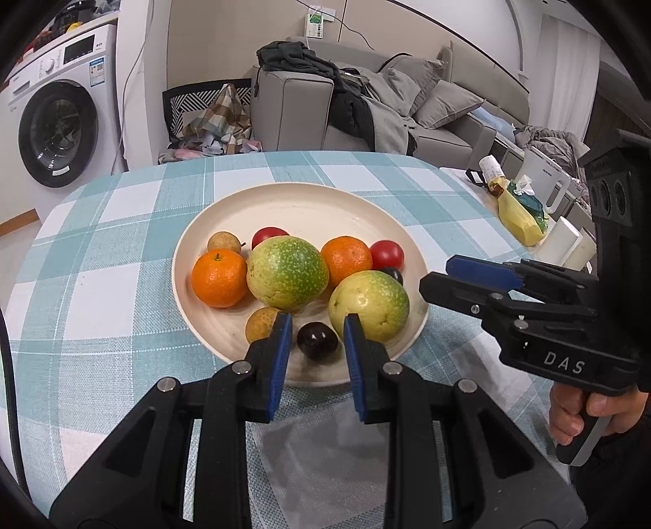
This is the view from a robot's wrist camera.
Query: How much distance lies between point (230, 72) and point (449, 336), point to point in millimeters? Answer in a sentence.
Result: Point (230, 72) and point (449, 336) sit about 1728 millimetres from each other.
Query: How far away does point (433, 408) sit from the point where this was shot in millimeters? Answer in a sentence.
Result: The range from the camera to point (433, 408) is 62 millimetres.
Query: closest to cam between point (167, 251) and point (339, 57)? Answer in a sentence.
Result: Point (167, 251) and point (339, 57) differ in depth, and the closer of them is point (167, 251).
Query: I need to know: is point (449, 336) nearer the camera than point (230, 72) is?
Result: yes
